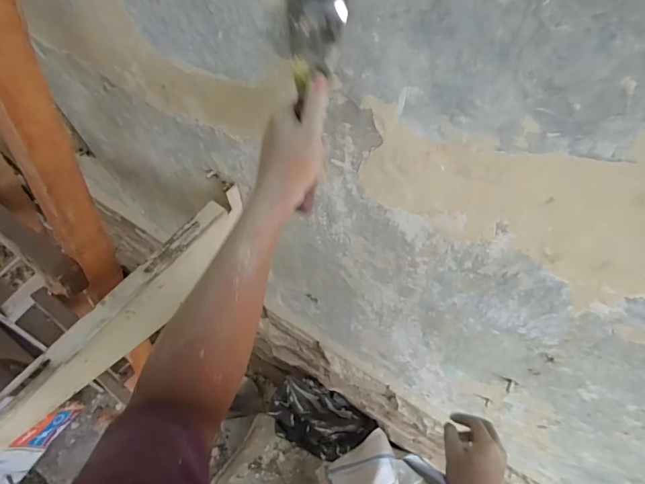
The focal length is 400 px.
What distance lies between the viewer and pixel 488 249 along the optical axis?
18.14 inches

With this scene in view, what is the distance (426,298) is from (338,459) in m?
0.935

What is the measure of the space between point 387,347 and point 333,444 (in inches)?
25.60

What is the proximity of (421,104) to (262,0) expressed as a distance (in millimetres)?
181

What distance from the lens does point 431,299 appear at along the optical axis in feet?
2.037

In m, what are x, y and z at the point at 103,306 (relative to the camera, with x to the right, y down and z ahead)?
(-0.346, 0.101, 0.632)

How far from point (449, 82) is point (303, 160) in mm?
138

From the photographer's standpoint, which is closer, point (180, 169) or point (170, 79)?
point (170, 79)

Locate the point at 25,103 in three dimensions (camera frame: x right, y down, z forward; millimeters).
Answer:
(-357, -167, 482)

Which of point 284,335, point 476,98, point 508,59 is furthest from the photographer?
point 284,335

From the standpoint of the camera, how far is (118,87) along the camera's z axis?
715mm

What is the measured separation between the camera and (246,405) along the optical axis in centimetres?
213.8

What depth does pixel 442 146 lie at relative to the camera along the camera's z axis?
38.3 cm

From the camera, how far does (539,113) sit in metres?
0.306

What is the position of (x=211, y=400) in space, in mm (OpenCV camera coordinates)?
(-95, 136, 344)

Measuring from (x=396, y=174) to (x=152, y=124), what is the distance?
52.3 cm

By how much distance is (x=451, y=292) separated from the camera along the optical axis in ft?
1.878

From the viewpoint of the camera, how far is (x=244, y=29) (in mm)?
423

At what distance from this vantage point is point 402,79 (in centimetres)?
35.4

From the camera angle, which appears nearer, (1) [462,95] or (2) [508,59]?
(2) [508,59]

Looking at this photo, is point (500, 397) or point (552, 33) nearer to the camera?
point (552, 33)

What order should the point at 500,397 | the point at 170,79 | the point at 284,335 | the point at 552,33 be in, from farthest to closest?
the point at 284,335 > the point at 500,397 > the point at 170,79 > the point at 552,33

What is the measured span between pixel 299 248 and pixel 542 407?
0.500m
